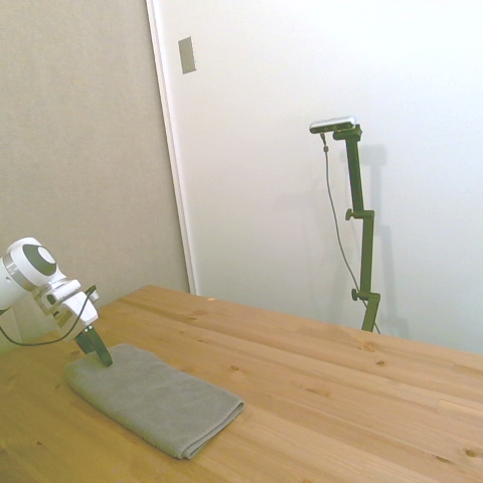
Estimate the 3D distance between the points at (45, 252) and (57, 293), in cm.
9.5
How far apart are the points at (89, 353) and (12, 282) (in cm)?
25.6
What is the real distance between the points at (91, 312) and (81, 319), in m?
0.025
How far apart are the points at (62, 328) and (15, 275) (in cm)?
21.0
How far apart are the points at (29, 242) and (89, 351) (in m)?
0.291
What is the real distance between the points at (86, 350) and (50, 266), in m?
0.231
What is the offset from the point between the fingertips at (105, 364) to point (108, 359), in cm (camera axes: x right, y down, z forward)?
1.3, -1.9, -2.6
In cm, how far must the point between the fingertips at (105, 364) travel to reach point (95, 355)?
4.0
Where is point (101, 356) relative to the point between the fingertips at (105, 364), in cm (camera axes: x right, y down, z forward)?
0.0, -2.8, -3.4
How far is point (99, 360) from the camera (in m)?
0.949
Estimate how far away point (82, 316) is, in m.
0.846
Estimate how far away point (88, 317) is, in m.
0.851
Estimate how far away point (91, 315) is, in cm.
85.6
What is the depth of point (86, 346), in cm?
94.8
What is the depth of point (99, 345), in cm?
89.7
